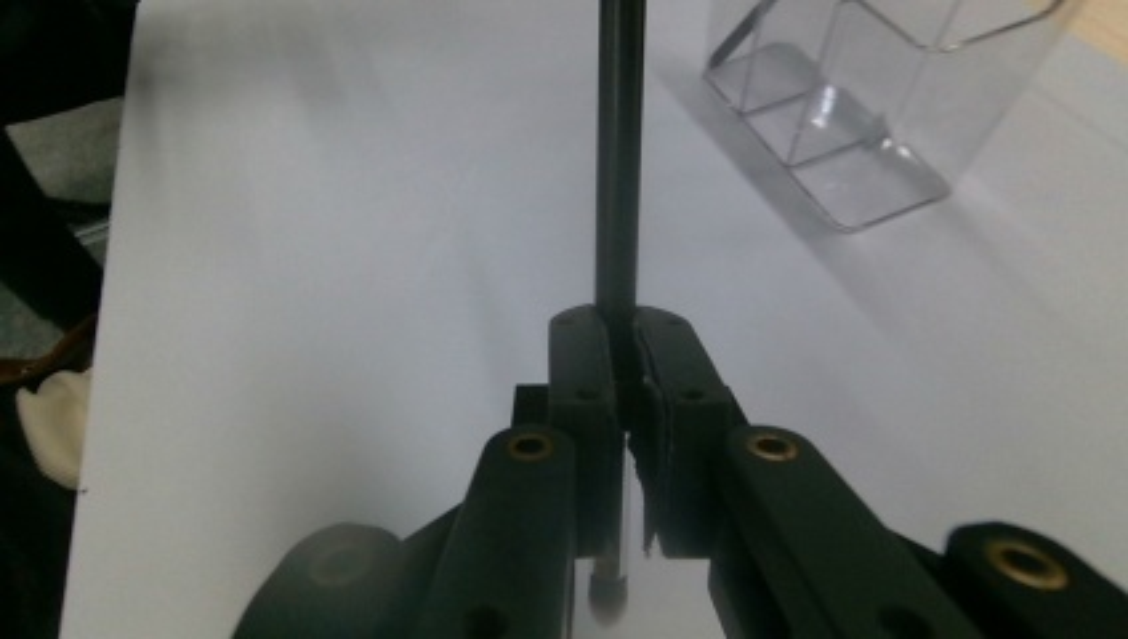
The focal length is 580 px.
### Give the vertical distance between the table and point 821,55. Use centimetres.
6.1 cm

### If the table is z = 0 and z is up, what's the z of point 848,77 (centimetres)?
6.1 cm

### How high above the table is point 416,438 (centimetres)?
0.0 cm

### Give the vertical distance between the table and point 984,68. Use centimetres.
7.1 cm

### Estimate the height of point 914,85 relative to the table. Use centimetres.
7.3 cm

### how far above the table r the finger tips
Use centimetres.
10.0 cm

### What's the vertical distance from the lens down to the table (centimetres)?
20.0 cm

